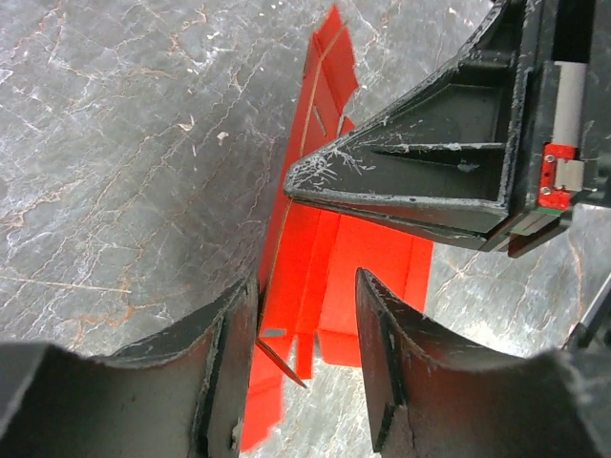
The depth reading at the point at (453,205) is 12.1 centimeters.
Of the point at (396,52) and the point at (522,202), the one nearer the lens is the point at (522,202).
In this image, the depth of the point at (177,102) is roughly 25.8 centimeters.
